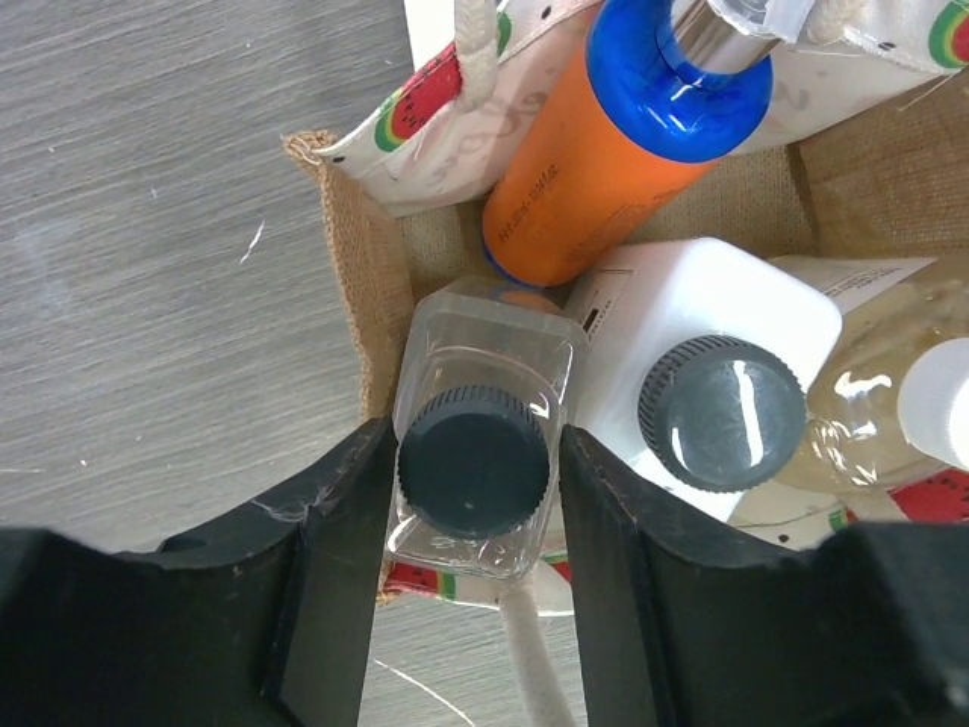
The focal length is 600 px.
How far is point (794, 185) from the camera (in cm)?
29.0
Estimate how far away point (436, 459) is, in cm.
13.4
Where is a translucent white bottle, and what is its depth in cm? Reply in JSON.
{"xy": [492, 356], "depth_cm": 15.5}
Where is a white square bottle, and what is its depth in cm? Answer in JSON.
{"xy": [712, 341], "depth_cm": 13.6}
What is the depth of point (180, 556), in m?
0.062
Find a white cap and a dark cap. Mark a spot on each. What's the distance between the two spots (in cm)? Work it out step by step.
White cap: at (933, 394), depth ≈ 13.7 cm
Dark cap: at (473, 461), depth ≈ 13.4 cm
Difference in the image plane ≈ 10.8 cm
Depth difference = 13.7 − 13.4 = 0.3 cm
Straight-line distance = √(difference in the image plane² + depth difference²) = √(10.8² + 0.3²) = 10.8 cm
